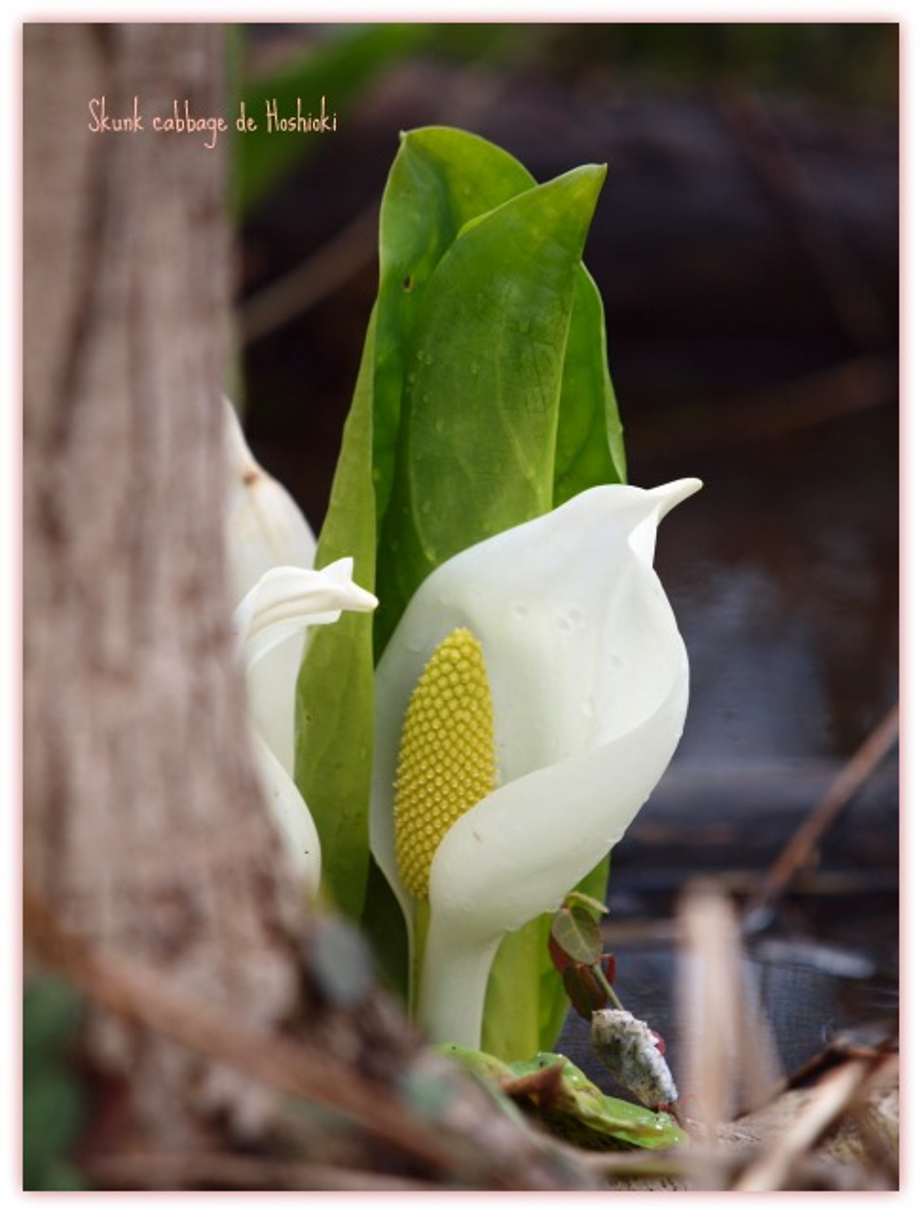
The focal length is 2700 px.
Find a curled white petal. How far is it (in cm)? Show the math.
Location: (547, 723)
Opposite edges: (444, 1038), (611, 488)
Size in pixels = sqrt((611 - 444)^2 + (1038 - 488)^2) = 575 px
Actual size: about 13.9 cm
Distance from the camera = focal length * actual size / size in pixels = 2700 * 13.9 / 575 = 65.3 cm
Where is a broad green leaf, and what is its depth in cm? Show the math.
Location: (342, 668)
Opposite edges: (336, 901), (370, 327)
Size in pixels = sqrt((370 - 336)^2 + (901 - 327)^2) = 575 px
Actual size: about 14.2 cm
Distance from the camera = focal length * actual size / size in pixels = 2700 * 14.2 / 575 = 66.7 cm
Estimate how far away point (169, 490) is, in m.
0.50
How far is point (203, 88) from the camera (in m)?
0.51
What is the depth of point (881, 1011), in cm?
82.1
